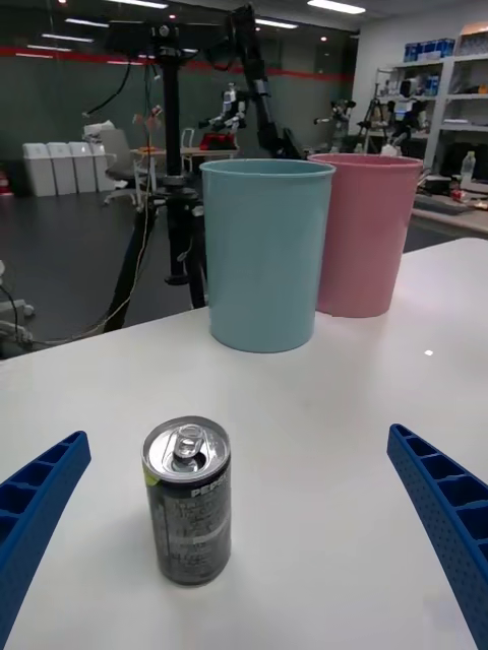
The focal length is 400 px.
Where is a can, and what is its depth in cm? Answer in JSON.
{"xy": [188, 502], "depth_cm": 22.3}
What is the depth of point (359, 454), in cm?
36.1
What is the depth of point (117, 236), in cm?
411.7
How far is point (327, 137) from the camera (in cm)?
755.8
